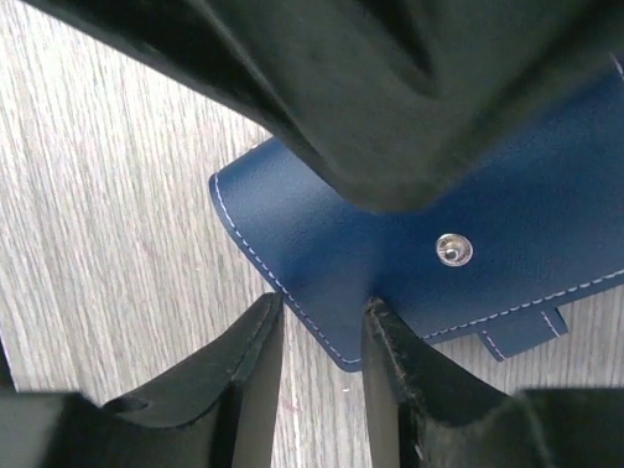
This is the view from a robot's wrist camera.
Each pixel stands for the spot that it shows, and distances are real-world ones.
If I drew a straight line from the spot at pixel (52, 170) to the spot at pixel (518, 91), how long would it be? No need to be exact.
0.16 metres
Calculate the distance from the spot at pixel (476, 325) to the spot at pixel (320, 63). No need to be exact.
0.10 metres
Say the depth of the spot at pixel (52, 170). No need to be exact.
0.18 metres
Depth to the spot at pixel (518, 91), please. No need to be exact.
0.05 metres
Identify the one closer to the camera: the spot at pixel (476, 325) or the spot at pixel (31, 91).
the spot at pixel (476, 325)
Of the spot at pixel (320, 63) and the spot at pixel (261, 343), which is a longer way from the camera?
the spot at pixel (261, 343)
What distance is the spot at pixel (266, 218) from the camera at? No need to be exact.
0.14 metres
